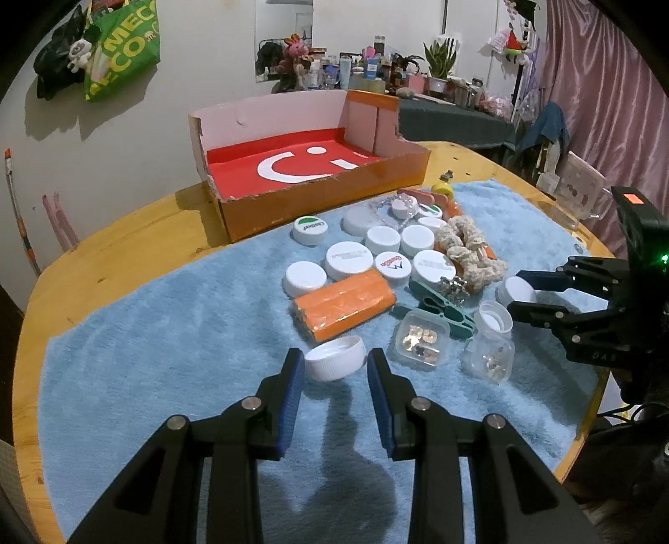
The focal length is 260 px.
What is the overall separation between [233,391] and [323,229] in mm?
154

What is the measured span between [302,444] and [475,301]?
17.0 cm

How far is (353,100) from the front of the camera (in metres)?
0.368

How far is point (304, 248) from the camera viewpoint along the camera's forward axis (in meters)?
0.224

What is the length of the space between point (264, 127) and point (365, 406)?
1.351 ft

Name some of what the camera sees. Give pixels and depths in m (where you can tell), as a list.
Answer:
- white ribbed cap [334,368]: 0.117 m
- teal clip [439,312]: 0.172 m
- blue towel [167,334]: 0.164 m
- orange cardboard box [326,205]: 0.268 m
- round wooden table [125,226]: 0.271 m
- cream lace scrunchie [464,247]

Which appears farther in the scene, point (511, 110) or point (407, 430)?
point (511, 110)

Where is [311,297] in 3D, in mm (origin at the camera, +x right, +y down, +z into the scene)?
(-16, 6, 175)

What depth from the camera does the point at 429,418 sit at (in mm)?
66

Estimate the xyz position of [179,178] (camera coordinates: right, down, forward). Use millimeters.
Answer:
(-724, -513, 951)

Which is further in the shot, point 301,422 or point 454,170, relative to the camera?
point 454,170

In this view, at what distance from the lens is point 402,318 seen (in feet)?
0.597

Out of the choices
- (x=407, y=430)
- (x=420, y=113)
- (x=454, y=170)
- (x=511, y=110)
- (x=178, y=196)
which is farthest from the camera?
(x=511, y=110)

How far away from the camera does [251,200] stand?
0.697ft

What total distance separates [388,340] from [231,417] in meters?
0.125

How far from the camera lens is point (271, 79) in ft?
2.926

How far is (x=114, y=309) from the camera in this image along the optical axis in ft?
0.568

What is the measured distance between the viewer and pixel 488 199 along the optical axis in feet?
1.045
